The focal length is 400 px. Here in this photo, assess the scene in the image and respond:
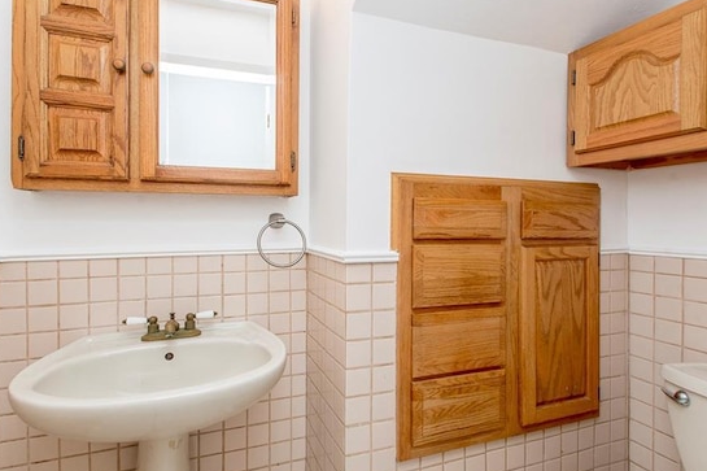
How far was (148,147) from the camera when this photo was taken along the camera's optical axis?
1.16m

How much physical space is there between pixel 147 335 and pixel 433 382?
0.88m

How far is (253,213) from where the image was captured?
1.41 meters

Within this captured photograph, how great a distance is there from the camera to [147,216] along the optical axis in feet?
4.21

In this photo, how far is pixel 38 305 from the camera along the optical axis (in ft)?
3.81

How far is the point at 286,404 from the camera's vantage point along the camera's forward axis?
1.44 metres

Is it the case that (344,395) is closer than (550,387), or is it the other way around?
(344,395)

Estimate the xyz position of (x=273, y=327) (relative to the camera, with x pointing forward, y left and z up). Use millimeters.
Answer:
(1431, 292, -331)

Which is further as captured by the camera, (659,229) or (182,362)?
(659,229)

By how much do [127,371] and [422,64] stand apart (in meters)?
1.26

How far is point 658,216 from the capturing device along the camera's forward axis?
1.49 meters

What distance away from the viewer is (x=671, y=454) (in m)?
1.39

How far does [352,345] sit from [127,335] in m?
0.72

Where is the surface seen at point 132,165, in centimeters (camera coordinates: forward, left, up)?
(115, 64, 20)

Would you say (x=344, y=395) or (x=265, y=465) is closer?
(x=344, y=395)

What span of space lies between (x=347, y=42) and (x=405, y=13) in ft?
0.61

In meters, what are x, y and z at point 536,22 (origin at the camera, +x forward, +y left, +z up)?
(1.30, -0.56, 0.66)

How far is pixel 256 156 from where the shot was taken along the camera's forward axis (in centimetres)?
131

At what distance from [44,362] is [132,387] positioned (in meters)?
0.24

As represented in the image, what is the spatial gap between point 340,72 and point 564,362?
3.93ft

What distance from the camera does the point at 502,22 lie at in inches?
50.2
